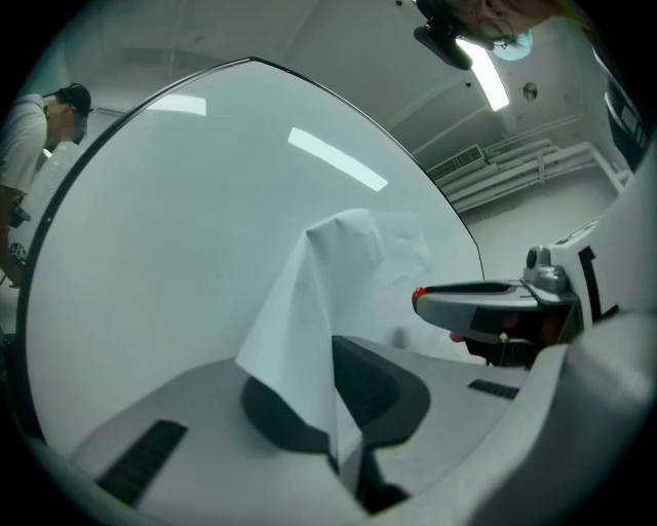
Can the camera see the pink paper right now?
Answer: no
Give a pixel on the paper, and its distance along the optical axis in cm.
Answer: (314, 308), 11.7 centimetres
